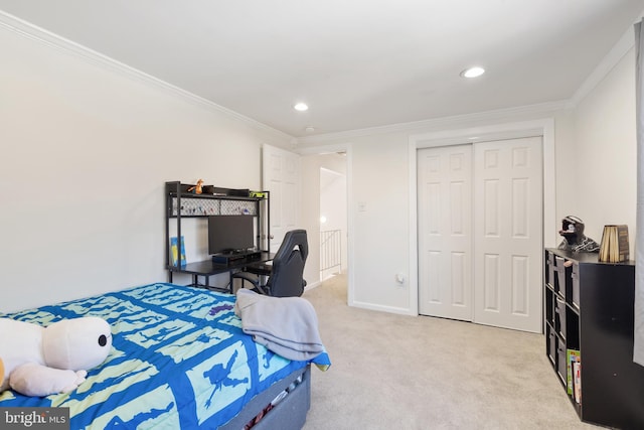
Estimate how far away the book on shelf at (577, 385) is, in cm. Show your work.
Edge pixels: (576, 361), (577, 403)
Actual size ≈ 26.7 cm
Size in the image = sqrt((577 - 576)^2 + (403 - 361)^2) = 42 px
Focal length ≈ 290 px
Depth = focal length * actual size / size in the image = 290 * 26.7 / 42 = 184.4 cm
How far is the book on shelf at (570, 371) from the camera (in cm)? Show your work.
Edge pixels: (573, 349), (572, 395)
Actual size ≈ 30.8 cm
Size in the image = sqrt((573 - 572)^2 + (395 - 349)^2) = 46 px
Depth = focal length * actual size / size in the image = 290 * 30.8 / 46 = 194.2 cm
